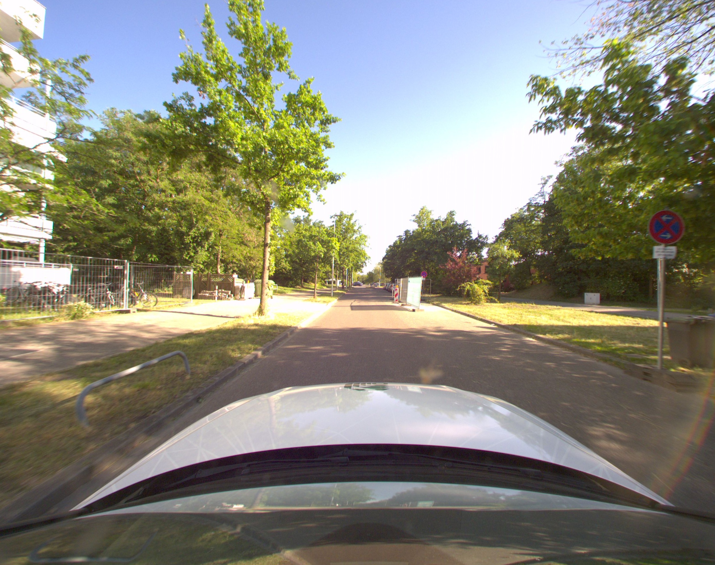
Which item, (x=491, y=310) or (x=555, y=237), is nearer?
(x=491, y=310)

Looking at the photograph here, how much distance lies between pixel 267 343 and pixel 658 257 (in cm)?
979

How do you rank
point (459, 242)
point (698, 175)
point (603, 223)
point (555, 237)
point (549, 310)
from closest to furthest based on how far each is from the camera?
point (698, 175)
point (603, 223)
point (549, 310)
point (555, 237)
point (459, 242)

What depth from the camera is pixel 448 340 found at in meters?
7.31

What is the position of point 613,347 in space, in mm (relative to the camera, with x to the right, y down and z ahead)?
(6138, 1600, 6550)

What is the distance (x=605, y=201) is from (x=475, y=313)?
26.6 feet

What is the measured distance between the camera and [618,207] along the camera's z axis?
256 inches

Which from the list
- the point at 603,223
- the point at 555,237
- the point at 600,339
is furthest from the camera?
the point at 555,237

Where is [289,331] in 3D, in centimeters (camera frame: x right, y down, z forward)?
(-223, 153, 818)

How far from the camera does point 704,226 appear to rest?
5.10 metres

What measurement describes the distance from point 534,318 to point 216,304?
15.9m

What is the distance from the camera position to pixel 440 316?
13205mm

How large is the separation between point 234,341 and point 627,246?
934 cm

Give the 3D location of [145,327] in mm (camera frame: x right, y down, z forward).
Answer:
(-6233, 1325, 7672)

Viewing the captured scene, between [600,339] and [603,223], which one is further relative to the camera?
[600,339]

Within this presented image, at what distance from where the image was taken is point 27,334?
6.15 metres

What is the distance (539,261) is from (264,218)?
1192 inches

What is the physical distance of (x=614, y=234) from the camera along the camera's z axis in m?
6.44

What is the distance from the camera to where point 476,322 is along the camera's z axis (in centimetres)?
1142

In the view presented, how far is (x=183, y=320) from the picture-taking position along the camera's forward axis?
9308 millimetres

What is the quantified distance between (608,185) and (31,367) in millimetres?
9781

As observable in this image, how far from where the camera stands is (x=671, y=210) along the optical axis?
4.88m

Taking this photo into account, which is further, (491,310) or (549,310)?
(549,310)
